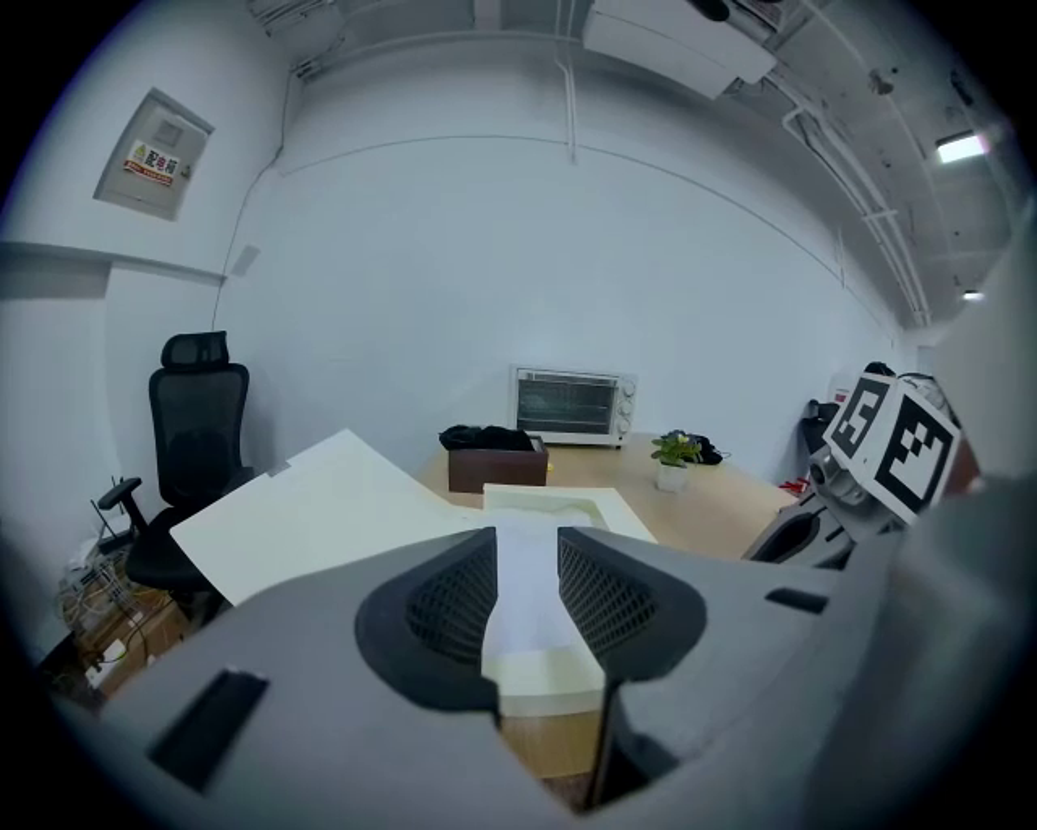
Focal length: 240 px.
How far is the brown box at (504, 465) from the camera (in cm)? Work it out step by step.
Actual size: about 19.6 cm
Edges: (449, 473), (547, 460)
Size in pixels = sqrt((547 - 449)^2 + (473 - 460)^2) = 99 px
Depth = focal length * actual size / size in pixels = 240 * 19.6 / 99 = 47.5 cm
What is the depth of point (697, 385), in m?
1.067
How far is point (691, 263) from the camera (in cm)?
94.9
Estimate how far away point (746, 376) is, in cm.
108.6
